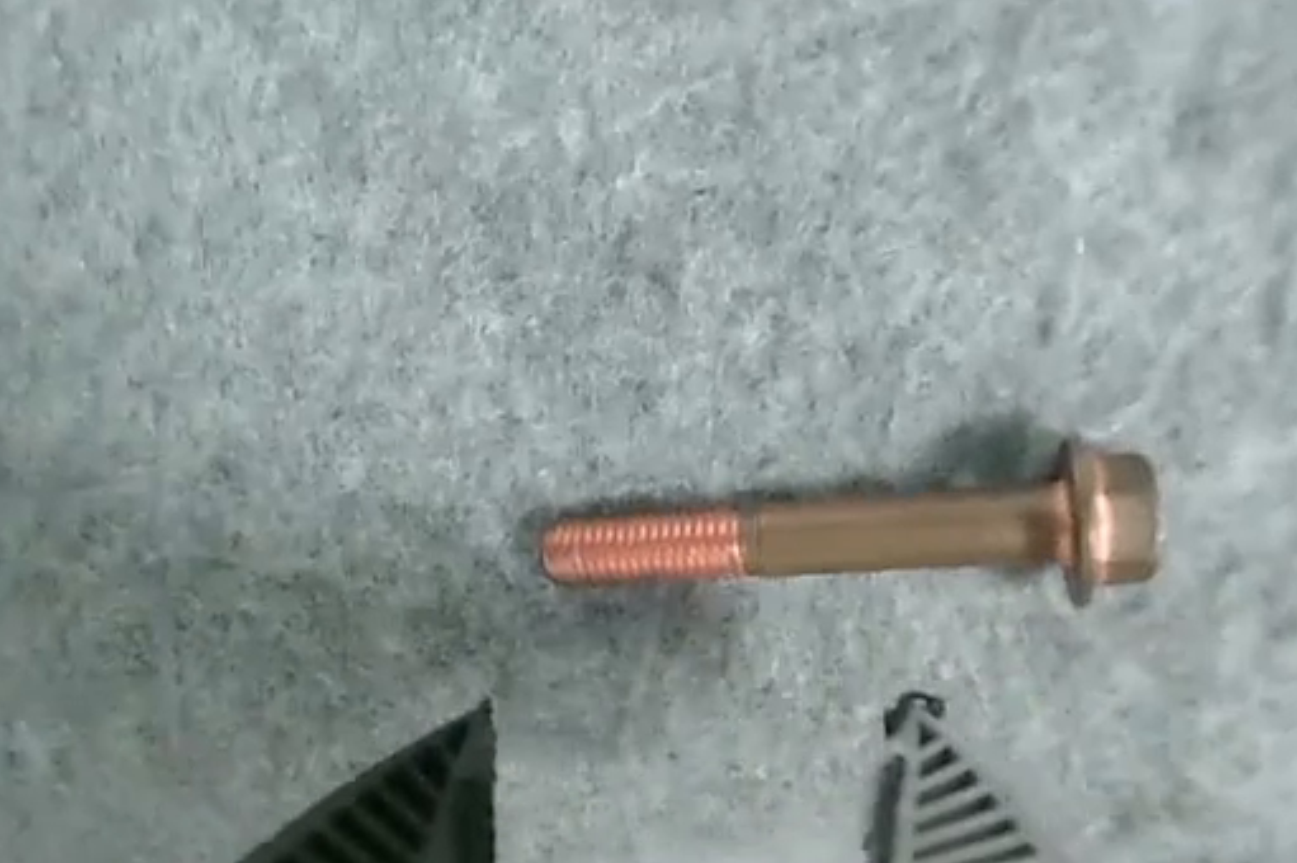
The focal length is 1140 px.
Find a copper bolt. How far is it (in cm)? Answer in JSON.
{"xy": [836, 536], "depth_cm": 14.1}
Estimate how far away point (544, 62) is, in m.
0.15
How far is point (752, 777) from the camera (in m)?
0.16
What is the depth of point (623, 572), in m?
0.15
